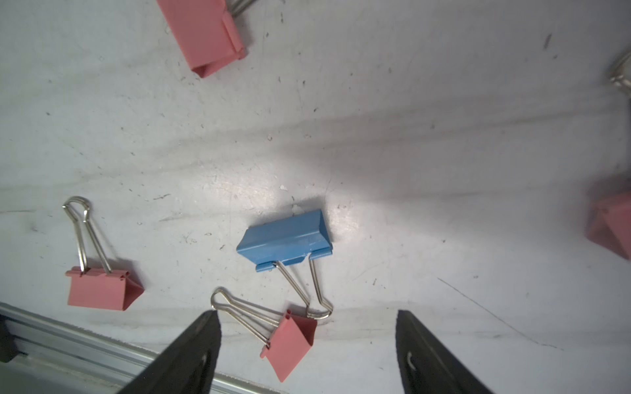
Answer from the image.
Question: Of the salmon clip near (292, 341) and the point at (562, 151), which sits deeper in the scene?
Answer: The salmon clip near (292, 341).

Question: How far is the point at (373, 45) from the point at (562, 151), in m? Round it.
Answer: About 0.09 metres.

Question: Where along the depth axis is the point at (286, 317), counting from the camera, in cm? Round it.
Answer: About 16 centimetres.

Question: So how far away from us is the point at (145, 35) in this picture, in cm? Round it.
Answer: About 11 centimetres.

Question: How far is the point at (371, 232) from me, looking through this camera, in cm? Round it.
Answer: About 13 centimetres.

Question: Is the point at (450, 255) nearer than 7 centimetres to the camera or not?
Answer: No.

